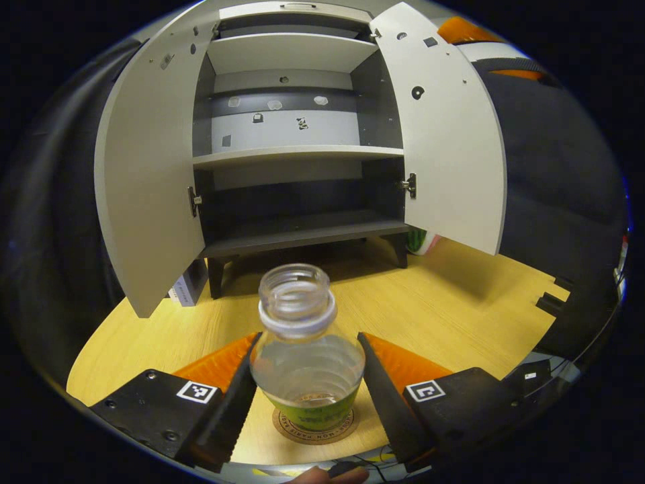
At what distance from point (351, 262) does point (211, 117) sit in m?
0.64

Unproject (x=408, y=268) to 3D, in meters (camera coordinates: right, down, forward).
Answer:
(0.214, 0.074, 0.501)

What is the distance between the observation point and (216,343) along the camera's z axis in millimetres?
283

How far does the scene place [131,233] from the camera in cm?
14.3

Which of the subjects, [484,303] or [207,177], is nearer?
[484,303]

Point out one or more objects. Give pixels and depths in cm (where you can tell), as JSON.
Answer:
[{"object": "coaster", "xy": [315, 437]}, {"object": "bottle", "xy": [307, 363], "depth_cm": 9.2}]

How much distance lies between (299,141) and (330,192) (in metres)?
0.21

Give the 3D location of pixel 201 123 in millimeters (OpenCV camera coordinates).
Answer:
(-285, -328, 380)

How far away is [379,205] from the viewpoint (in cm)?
57.2

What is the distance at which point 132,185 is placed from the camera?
0.14 metres

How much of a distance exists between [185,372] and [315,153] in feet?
1.41

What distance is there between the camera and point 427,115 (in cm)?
31.0

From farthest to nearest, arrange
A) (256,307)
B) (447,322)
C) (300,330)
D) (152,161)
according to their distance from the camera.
(256,307) > (447,322) > (152,161) > (300,330)

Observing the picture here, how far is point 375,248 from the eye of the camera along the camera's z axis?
24.64 inches

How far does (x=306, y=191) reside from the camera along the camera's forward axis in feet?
2.01

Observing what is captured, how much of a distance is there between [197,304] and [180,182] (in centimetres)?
28.5

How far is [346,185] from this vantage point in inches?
24.88

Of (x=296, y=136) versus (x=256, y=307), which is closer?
(x=256, y=307)
